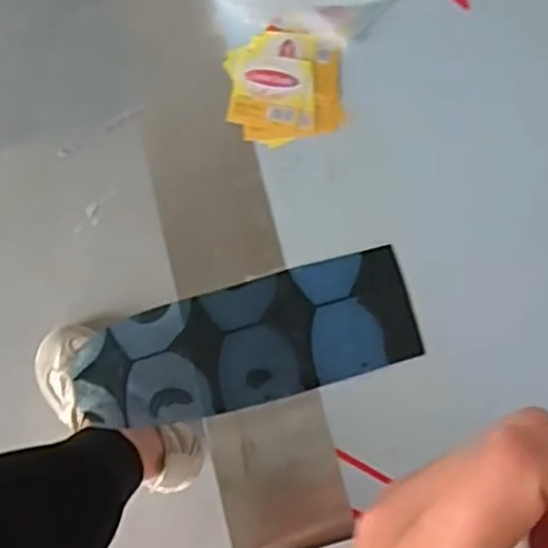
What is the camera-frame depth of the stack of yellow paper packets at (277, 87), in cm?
39.0
